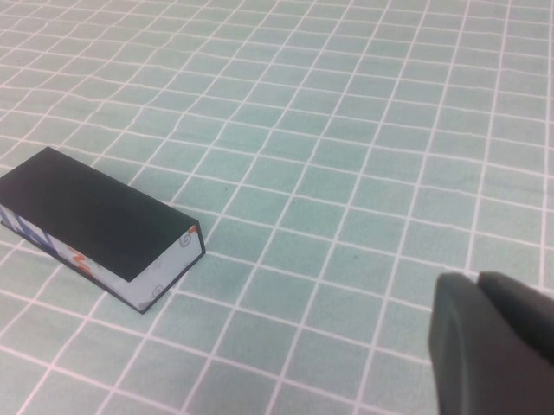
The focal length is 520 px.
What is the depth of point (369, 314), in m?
0.354
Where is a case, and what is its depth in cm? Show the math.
Location: (95, 220)
Edges: (69, 266), (122, 183)
Apparent size = sqrt((122 - 69)^2 + (266 - 183)^2) = 98 px
Physical size: about 7.4 cm
Depth = focal length * physical size / apparent size = 520 * 7.4 / 98 = 39.3 cm
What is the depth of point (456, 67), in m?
0.580
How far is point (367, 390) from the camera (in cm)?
31.6
